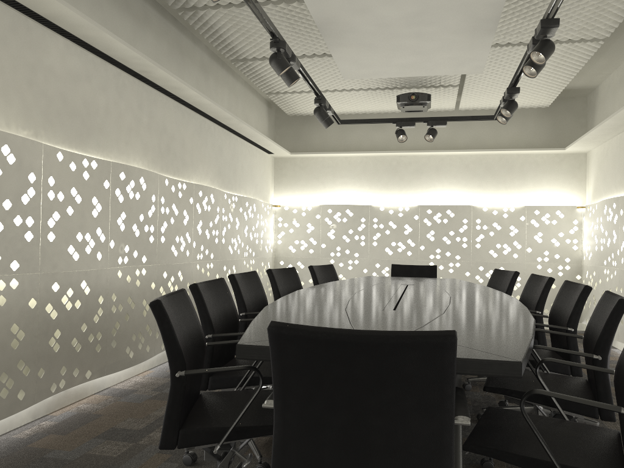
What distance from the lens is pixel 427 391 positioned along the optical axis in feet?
3.81

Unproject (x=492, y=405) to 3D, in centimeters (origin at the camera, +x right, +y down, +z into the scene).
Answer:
(106, 101, 318)

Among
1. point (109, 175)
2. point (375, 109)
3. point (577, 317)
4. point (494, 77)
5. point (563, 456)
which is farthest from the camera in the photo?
point (375, 109)

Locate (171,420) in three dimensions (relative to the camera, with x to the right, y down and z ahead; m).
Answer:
(-0.42, 0.55, 1.61)

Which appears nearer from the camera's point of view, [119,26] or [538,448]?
[538,448]

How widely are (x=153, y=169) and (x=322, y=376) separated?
10.1 feet

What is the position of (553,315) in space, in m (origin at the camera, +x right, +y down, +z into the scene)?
(1.33, 0.45, 2.97)

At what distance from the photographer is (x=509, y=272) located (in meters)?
4.15

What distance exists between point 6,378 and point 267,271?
163 centimetres

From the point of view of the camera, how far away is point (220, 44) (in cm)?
429

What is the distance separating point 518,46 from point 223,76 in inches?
105

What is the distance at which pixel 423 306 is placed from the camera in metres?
2.47

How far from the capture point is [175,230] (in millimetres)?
4124

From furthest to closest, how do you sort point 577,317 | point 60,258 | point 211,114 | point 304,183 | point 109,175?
point 304,183 → point 211,114 → point 109,175 → point 60,258 → point 577,317

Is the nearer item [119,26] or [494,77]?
[119,26]

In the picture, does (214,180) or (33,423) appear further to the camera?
(214,180)

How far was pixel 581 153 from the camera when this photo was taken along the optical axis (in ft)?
20.2

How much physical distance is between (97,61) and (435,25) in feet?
6.53

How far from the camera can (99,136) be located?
129 inches

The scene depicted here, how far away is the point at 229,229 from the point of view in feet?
17.2

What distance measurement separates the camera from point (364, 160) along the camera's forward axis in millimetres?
6701

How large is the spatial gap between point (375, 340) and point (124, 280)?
8.89 feet

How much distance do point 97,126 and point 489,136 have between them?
4648 millimetres
